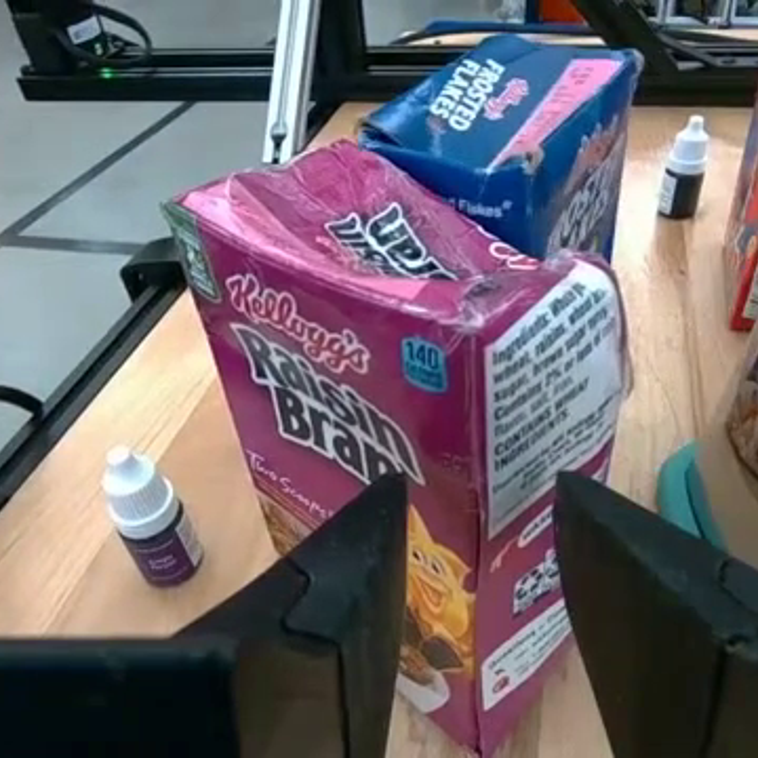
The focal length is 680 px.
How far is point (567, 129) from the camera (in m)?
0.142
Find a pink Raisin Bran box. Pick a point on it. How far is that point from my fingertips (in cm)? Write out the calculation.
Where the fingertips would meet: pixel (477, 497), depth ≈ 10.9 cm
Pink Raisin Bran box: pixel (409, 422), depth ≈ 10.5 cm
Ahead = object depth − fingertip depth = 10.5 − 10.9 = -0.4 cm
Right of the fingertips ≈ -1.1 cm
Down from the fingertips ≈ -1.2 cm
Straight-line distance = √(ahead² + right² + down²) = √((-0.4)² + (-1.1)² + (-1.2)²) = 1.7 cm
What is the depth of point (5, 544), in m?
0.221
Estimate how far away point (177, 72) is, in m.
0.543
